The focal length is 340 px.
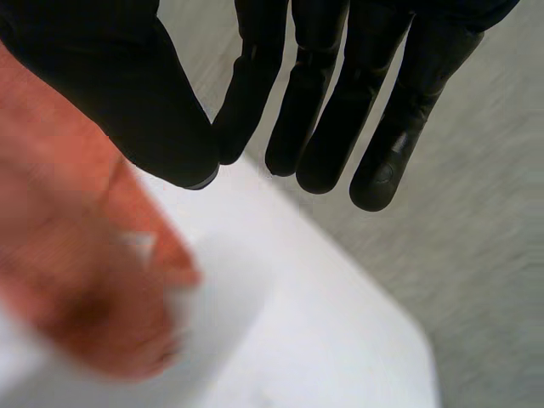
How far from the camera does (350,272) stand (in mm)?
610

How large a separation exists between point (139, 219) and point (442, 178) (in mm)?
470

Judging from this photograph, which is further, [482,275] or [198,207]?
[482,275]

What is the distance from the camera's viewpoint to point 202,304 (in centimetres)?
32.2

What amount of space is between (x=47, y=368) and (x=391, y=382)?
40.1cm

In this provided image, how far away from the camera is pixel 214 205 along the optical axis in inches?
18.31

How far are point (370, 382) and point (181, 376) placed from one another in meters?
0.257

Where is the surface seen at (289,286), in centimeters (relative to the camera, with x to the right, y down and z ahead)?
(2.7, 11.2, 44.3)

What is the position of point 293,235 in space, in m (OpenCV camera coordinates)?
(0.041, 0.057, 0.565)

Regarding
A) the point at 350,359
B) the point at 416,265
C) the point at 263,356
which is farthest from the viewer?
the point at 416,265

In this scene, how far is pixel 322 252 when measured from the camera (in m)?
0.589

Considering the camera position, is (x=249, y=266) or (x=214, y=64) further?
(x=214, y=64)

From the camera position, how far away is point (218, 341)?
0.997 ft

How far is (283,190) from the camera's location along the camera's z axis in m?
0.653

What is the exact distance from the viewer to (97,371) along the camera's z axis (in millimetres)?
222

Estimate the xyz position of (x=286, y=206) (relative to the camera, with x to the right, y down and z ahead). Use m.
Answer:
(0.034, 0.009, 0.636)

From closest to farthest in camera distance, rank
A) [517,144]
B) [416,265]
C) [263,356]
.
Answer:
[263,356] → [517,144] → [416,265]

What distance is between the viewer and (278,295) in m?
0.413

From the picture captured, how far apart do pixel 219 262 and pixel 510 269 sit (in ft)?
1.588

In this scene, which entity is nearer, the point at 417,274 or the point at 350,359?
the point at 350,359

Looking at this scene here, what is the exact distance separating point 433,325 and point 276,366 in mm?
419

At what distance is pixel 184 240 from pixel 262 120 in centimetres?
33.9

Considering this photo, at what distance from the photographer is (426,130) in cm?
54.1
